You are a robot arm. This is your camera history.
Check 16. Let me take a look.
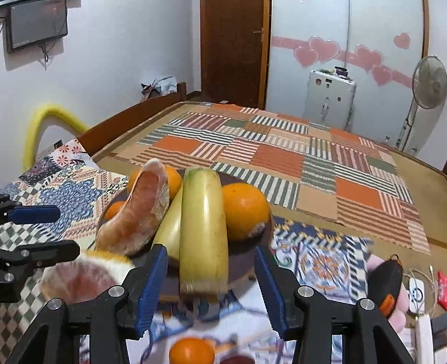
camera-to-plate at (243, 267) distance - 18 centimeters
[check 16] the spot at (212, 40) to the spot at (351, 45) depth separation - 94 centimeters
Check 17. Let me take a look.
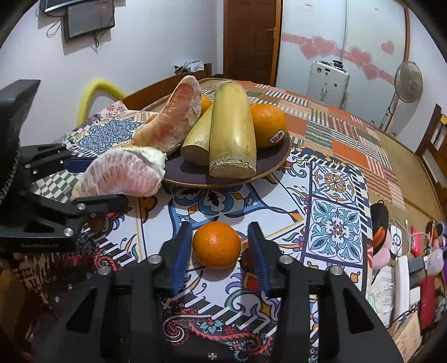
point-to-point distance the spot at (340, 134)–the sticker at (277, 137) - 72 centimeters
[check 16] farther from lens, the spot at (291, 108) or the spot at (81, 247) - the spot at (291, 108)
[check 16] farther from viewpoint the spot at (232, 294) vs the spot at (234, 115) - the spot at (234, 115)
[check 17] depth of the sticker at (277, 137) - 17 centimeters
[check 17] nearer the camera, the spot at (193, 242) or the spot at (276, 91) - the spot at (193, 242)
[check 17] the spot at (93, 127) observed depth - 28 centimeters
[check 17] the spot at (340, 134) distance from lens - 64 centimeters
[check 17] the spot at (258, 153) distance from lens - 19 centimeters
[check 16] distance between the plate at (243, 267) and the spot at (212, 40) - 279 centimeters
